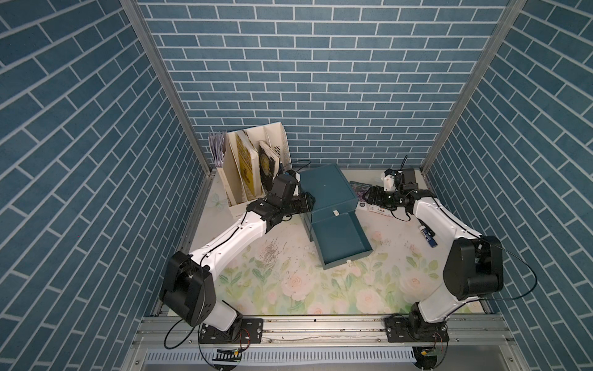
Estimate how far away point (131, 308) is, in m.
0.726
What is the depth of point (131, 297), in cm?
72.5
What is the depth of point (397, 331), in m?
0.748
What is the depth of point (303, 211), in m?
0.736
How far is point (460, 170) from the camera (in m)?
0.994
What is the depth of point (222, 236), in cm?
50.1
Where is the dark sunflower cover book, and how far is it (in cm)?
(269, 160), 100.3 cm
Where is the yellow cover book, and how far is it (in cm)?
(250, 166), 95.7 cm
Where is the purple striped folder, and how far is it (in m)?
(217, 139), 0.925 m
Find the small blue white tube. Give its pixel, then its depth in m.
(428, 236), 0.964 m
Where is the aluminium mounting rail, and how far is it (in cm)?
(328, 332), 76.8 cm
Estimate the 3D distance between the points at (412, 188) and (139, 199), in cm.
89.6
